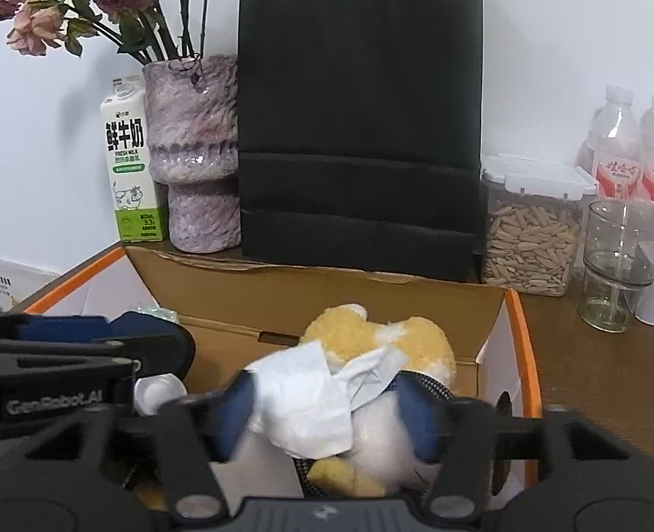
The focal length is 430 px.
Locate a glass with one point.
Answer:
(617, 260)

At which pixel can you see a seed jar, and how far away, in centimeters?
(530, 231), 38.5 centimeters

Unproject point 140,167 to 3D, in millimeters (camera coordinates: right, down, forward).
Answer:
(-249, -132, 528)

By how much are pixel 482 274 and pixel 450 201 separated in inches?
3.50

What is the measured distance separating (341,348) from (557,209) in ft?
0.844

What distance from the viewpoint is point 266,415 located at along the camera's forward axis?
195 mm

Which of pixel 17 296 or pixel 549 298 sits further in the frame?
pixel 17 296

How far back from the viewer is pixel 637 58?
0.355 meters

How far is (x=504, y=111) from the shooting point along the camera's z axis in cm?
44.4

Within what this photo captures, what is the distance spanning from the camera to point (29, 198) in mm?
785

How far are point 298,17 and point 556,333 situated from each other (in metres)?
0.389

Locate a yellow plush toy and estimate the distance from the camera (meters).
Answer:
(373, 335), 0.264 meters

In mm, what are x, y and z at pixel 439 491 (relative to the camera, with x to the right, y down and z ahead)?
(18, 35, 59)

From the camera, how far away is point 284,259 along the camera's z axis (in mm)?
481

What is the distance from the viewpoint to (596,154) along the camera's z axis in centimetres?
37.9

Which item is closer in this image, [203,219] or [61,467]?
[61,467]

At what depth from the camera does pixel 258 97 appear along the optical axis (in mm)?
422

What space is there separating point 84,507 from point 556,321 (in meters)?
0.406

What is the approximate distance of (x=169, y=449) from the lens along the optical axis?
7.1cm

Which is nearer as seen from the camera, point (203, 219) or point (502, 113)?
point (502, 113)

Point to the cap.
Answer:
(159,393)
